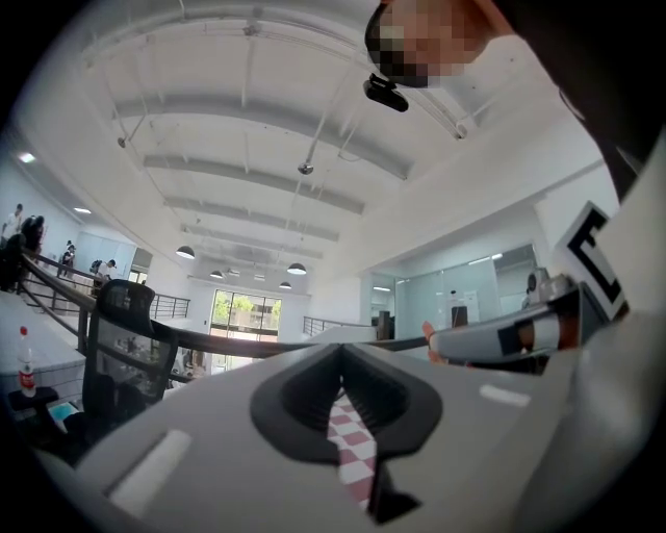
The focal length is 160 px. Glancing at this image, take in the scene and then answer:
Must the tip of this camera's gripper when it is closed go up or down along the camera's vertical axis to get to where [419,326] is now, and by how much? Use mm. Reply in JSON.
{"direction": "down", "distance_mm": 1559}

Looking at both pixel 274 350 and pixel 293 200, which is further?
pixel 293 200

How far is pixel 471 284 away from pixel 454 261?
0.680m

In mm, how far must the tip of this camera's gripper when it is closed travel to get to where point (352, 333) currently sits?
2412

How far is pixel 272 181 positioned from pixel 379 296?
4009 mm

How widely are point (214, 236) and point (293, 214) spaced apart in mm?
2814

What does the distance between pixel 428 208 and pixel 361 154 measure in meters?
1.360

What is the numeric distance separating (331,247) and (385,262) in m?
2.437

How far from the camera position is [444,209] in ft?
6.383

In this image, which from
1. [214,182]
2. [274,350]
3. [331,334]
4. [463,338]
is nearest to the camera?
[463,338]

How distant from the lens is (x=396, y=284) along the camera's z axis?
448.2 cm

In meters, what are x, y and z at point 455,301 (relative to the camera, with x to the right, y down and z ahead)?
(2.780, 0.821, 3.173)

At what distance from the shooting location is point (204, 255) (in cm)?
504.5

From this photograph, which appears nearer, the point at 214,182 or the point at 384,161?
the point at 384,161

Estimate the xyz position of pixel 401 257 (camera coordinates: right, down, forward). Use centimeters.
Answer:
(119.0, -17.1, 282.8)

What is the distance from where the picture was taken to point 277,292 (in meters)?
5.887

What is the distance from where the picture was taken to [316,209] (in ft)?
12.409

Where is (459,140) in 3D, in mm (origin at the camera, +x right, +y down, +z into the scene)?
(1747, -1825, 1539)

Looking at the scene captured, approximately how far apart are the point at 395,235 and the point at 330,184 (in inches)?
68.66

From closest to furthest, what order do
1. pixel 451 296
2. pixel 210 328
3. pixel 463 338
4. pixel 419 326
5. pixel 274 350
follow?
pixel 463 338, pixel 274 350, pixel 451 296, pixel 419 326, pixel 210 328

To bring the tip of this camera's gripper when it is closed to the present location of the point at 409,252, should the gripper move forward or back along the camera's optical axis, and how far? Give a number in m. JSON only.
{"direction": "forward", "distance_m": 2.485}

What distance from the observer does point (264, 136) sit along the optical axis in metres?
2.005

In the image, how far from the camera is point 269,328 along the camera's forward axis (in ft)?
17.995

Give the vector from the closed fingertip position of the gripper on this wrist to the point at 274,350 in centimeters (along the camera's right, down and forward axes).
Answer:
(-29.8, 32.9, 53.0)

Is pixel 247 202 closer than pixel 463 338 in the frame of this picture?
No

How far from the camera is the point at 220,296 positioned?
515.4 cm

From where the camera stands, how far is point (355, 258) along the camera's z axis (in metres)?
3.919
